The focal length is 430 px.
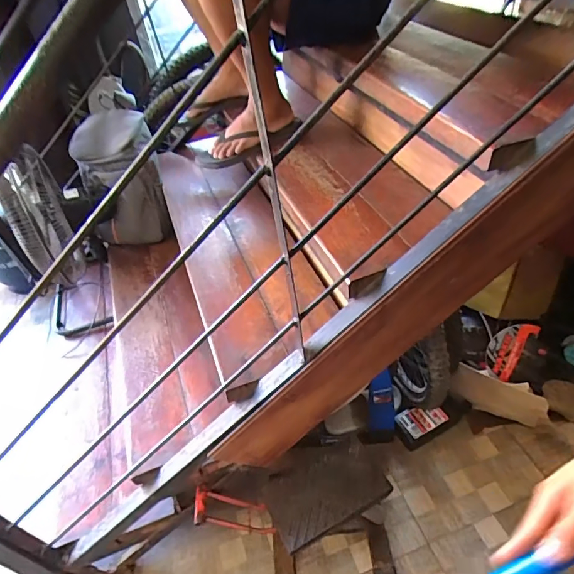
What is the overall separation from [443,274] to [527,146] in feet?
0.778

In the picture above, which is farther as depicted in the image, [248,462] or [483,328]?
[483,328]

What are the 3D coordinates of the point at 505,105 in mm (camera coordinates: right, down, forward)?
(381, -316, 749)

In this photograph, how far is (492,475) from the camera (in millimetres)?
1224

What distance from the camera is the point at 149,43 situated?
184.0 centimetres

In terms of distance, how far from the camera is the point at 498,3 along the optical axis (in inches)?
51.89

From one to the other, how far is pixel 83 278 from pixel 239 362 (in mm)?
1051

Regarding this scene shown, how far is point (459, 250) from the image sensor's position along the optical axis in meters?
0.732

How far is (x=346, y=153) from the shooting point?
3.646ft

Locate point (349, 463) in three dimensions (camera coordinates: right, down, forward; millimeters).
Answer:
(151, 425, 1037)

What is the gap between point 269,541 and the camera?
1.175 meters

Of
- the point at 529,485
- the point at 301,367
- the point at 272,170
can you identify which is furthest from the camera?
the point at 529,485

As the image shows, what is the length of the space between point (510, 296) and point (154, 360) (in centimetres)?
103.6

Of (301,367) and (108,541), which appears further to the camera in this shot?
(108,541)

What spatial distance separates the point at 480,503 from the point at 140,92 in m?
1.795

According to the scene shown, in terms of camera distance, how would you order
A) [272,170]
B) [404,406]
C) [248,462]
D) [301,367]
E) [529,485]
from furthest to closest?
[404,406] > [529,485] > [248,462] > [301,367] > [272,170]

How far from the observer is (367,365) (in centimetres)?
86.9

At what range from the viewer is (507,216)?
707 millimetres

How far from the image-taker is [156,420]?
1030 mm

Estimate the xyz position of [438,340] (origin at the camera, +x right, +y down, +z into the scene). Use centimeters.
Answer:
(36.4, 12.8, 103.7)

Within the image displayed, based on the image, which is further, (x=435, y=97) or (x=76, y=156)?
(x=76, y=156)

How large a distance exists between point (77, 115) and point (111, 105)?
0.312 meters

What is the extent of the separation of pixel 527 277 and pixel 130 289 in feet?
3.975
